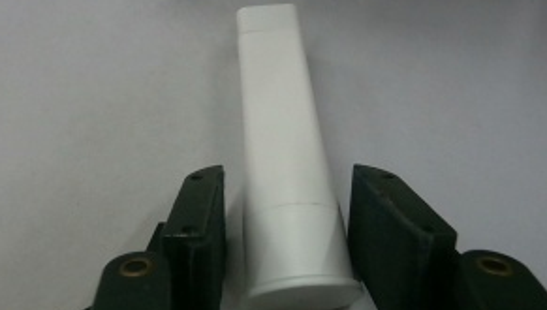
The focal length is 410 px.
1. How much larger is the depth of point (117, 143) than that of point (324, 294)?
3.6 cm
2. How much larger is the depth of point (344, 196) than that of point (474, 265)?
4.9 cm
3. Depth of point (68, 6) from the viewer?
16.1 cm
